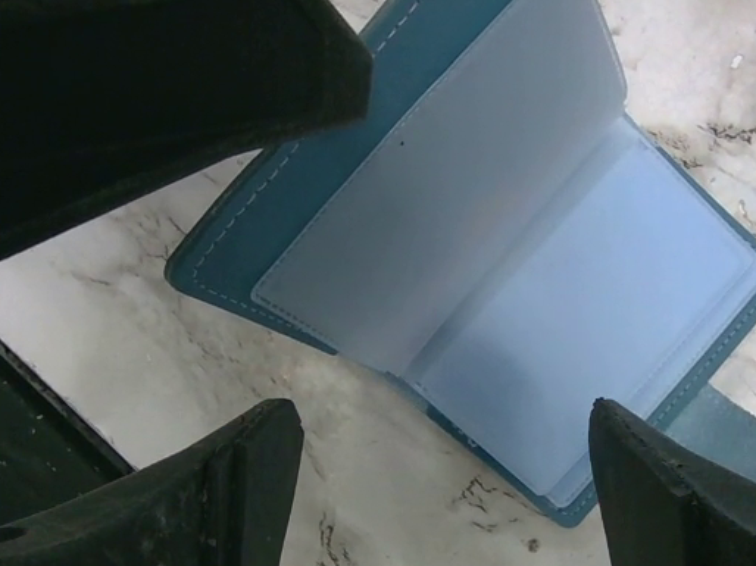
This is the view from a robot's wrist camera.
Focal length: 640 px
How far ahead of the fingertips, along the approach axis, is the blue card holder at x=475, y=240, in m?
Roughly 0.046m.
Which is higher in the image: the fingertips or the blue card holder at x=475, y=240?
The blue card holder at x=475, y=240.
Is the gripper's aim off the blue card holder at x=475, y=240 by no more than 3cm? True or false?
true
